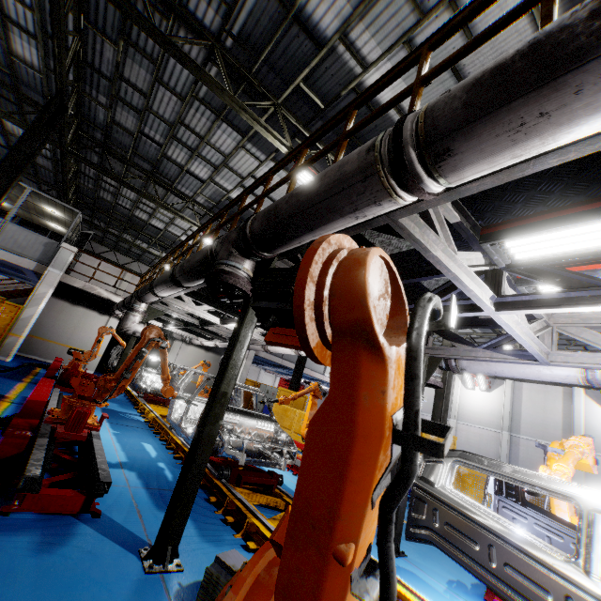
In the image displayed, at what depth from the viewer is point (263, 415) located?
6855mm

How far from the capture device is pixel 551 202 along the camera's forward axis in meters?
2.81

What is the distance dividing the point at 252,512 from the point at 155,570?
63.7 inches

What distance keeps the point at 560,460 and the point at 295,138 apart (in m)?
9.45

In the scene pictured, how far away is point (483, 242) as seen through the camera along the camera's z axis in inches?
120

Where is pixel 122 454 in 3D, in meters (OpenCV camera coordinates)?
(-3.34, 2.90, 5.64)

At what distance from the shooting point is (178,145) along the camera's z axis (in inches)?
436

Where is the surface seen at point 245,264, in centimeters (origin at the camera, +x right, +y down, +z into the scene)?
(-66, -43, 361)

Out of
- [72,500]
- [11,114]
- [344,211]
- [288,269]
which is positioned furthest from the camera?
[11,114]

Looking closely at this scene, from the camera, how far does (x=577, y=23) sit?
3.74ft

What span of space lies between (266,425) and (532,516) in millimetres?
4726

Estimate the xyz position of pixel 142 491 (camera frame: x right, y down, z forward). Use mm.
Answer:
(-2314, 2795, 4395)

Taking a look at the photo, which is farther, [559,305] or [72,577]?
[559,305]

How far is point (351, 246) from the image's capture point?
964 mm

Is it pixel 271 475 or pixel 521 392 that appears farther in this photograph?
pixel 521 392

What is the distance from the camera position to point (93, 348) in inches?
497

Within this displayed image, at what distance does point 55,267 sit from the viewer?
13.5 meters

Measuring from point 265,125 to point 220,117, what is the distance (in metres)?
2.33

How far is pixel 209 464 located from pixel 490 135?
21.2 ft

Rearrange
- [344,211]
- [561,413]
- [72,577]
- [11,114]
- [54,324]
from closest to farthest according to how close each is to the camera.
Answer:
[344,211] < [72,577] < [11,114] < [54,324] < [561,413]

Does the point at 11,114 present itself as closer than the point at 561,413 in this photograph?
Yes

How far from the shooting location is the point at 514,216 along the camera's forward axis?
3.10 metres

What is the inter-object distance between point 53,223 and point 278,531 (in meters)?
21.9
